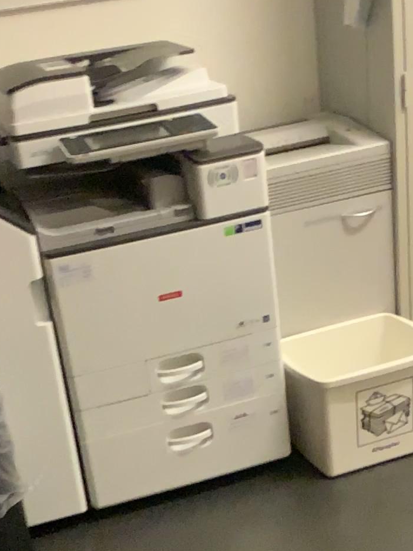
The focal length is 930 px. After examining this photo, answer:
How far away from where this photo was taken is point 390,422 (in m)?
2.56

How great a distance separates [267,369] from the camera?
249cm

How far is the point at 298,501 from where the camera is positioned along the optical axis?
247cm

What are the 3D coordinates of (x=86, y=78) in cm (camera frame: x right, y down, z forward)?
(-30, -49, 236)

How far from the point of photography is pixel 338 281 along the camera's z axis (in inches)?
108

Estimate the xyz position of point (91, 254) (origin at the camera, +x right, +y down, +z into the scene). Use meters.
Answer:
(-0.28, -0.05, 2.23)

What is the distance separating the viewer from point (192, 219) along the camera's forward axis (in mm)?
2304

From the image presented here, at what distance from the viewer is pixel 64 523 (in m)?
2.44

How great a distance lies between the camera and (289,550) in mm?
2268

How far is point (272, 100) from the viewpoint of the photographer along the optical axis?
3.00 m

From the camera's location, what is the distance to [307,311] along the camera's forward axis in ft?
8.96

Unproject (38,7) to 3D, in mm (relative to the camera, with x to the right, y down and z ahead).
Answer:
(-478, -756, 2708)

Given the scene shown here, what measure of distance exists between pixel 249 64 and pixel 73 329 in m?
1.13
